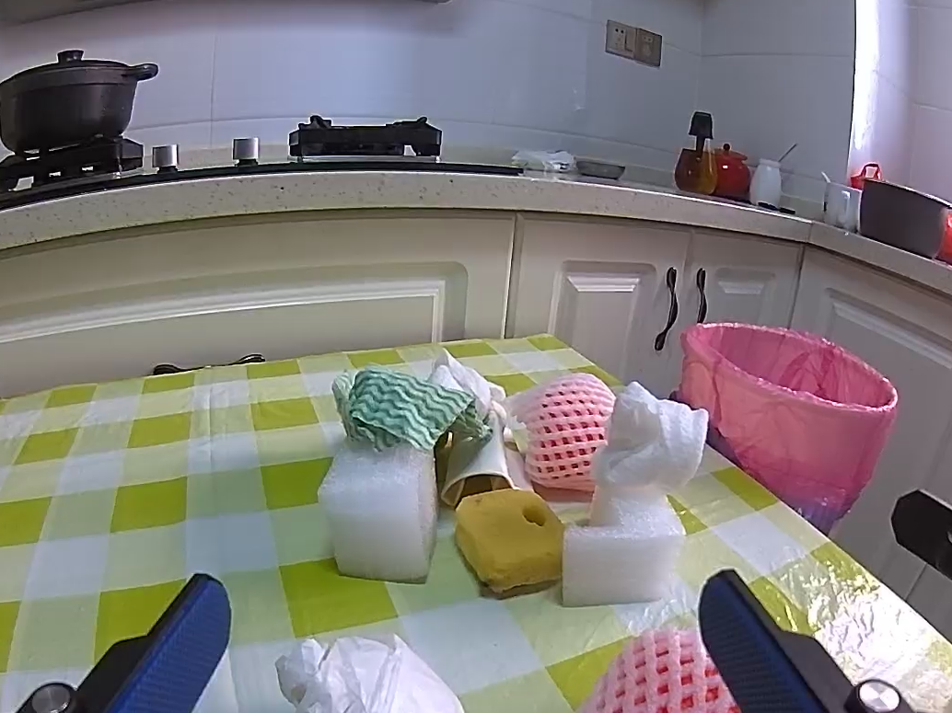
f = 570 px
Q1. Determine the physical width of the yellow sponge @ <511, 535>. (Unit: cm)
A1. 6 cm or so.

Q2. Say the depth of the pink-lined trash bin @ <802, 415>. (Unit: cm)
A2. It's about 41 cm away.

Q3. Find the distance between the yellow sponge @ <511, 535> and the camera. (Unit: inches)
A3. Depth: 12 in.

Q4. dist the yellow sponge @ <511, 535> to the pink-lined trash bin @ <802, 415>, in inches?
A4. Close to 11 in.

